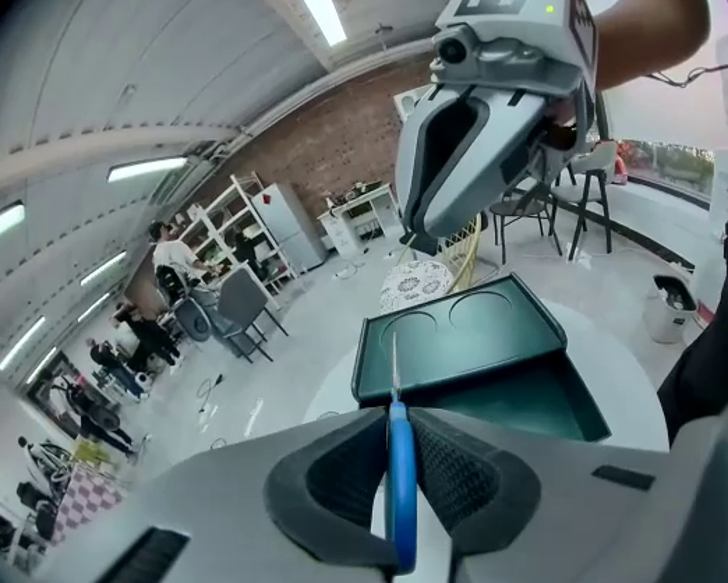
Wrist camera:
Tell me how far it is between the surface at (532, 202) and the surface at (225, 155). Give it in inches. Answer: Going straight from the surface at (532, 202) to the surface at (225, 155) covers 307.6 in.
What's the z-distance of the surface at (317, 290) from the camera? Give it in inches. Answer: The z-distance from the camera to the surface at (317, 290) is 182.4 in.
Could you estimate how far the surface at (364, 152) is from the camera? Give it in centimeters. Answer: The distance from the camera to the surface at (364, 152) is 555.2 cm.
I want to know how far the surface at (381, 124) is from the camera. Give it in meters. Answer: In this image, the depth of the surface at (381, 124) is roughly 5.057 m.
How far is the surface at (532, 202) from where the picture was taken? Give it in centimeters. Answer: The surface at (532, 202) sits 206.3 cm from the camera.
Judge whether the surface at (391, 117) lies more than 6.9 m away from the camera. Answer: No.
